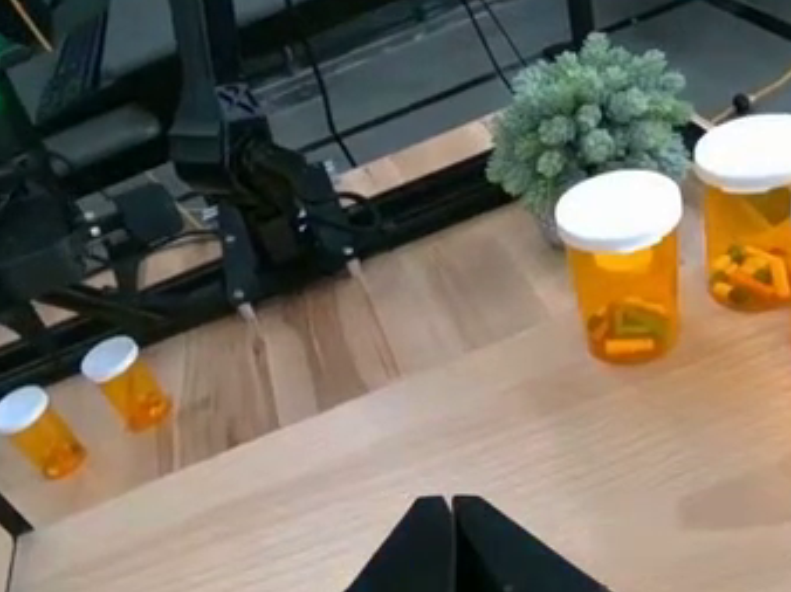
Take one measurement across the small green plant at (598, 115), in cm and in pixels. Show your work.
True span ~ 14.2 cm
Edge pixels: (493, 147), (680, 92)
Span in the image = sqrt((680 - 493)**2 + (147 - 92)**2) = 195 px
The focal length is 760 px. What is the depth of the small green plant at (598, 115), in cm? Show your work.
Depth = focal length * true span / span in the image = 760 * 14.2 / 195 = 55.3 cm
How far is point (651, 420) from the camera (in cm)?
29.1
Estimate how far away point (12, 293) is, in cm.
46.8
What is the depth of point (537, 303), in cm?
59.0
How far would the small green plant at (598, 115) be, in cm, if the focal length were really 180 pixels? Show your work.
Depth = focal length * true span / span in the image = 180 * 14.2 / 195 = 13.1 cm
